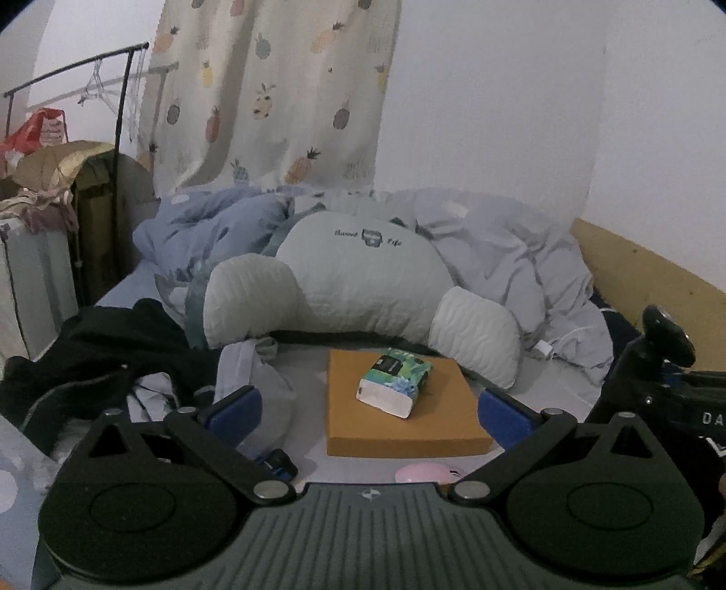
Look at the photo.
Which of these is closer to the viewer: the pink mouse at pixel (429, 474) or the orange flat box at pixel (399, 422)? -> The closer one is the pink mouse.
Taking depth into account, what's the distance between the surface at (634, 117) and the green-patterned tissue pack at pixel (394, 381)? -> Straight line: 58.8 inches.
Which is closer to where the photo was taken from, the pale green cushion at pixel (363, 281) or the green-patterned tissue pack at pixel (394, 381)? -> I'd say the green-patterned tissue pack.
From the surface at (332, 68), how far is the surface at (159, 430)? -> Looks like 53.9 inches.
the depth at the clothes rail at pixel (120, 120)? -> 34.4 inches from the camera.
